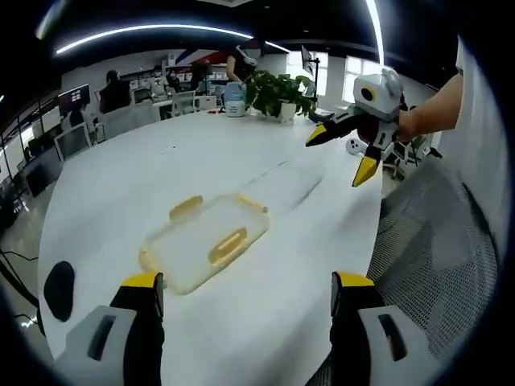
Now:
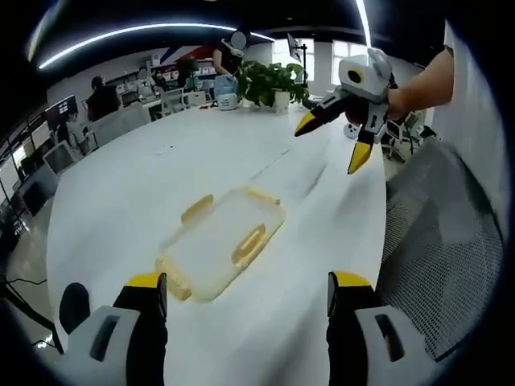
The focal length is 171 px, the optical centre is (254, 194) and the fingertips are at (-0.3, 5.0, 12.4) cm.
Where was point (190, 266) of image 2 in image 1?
[172, 260]
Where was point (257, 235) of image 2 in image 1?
[237, 238]
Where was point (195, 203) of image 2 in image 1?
[183, 202]
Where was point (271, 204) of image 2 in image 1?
[258, 211]
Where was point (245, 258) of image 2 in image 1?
[223, 259]
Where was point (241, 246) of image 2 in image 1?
[218, 246]
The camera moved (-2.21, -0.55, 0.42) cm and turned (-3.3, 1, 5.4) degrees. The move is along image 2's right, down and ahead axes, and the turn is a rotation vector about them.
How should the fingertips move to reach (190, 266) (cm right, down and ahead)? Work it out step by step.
Same point in image 1: (172, 260)
Lens distortion: too large to triangulate
Depth by eye ~ 19.3 cm
Right of the camera ~ -8.1 cm
Down from the camera ~ 9.1 cm
From the fingertips = (right, down, depth) - fingertips = (-8.1, 9.1, 19.3) - (-0.3, 5.0, 12.4) = (-7.8, 4.1, 6.9) cm
Between the fingers? no
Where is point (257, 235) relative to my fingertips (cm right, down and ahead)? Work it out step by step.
Same point in image 1: (237, 238)
Lens distortion: small
With the camera's turn undone = (237, 238) rotated by (3.3, -1, -5.4) degrees = (238, 229)
Parallax in x = 238 - 257 = -19 px
Pixels from centre = 238 - 254 = -16 px
Depth = (focal length * move right - pixels from centre * move ahead) / parallax = (171 * (-2.21) - (-16) * 0.42) / (-19) = (-377.91 - (-6.72)) / (-19) = -371.19 / (-19) = 19.5 cm
Right of the camera = (x - centre x) * depth / focal length = (257 - 254) * 19.5 / 171 = 0.3 cm
Down from the camera = (y - centre y) * depth / focal length = (235 - 194) * 19.5 / 171 = 4.7 cm
From the fingertips = (right, down, depth) - fingertips = (0.3, 4.7, 19.5) - (-0.3, 5.0, 12.4) = (0.6, -0.3, 7.1) cm
Between the fingers? no
